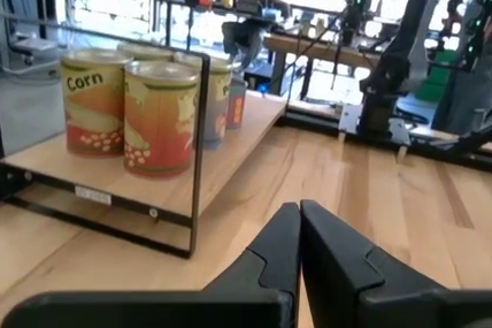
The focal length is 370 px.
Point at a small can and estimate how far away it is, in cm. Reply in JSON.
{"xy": [92, 67], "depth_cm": 33.8}
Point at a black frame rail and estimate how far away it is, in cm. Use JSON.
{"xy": [15, 177], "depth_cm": 36.6}
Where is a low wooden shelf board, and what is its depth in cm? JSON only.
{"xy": [100, 175], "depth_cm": 34.9}
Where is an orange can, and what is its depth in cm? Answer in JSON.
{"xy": [161, 83], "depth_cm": 32.1}
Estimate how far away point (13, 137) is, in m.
2.138
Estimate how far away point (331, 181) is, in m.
0.515
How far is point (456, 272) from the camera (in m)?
0.371
